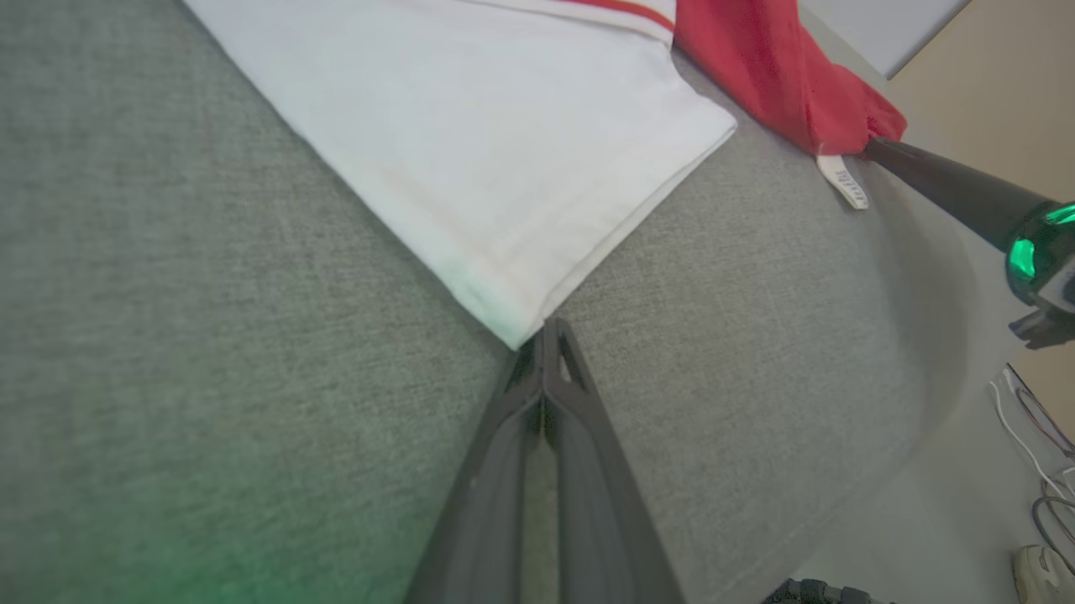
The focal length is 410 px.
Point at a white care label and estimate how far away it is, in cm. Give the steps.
Location: (830, 162)
Endpoints: (825, 155), (861, 209)
Size in pixels = √((861 - 825)² + (209 - 155)²) = 65 px
Actual size ≈ 3.1 cm
Depth = focal length × actual size / size in pixels = 410 × 3.1 / 65 = 19.6 cm
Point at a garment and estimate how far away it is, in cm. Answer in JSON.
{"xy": [509, 124], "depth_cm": 11.6}
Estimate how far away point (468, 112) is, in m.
0.112
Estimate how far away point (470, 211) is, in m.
0.101
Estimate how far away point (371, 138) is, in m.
0.097
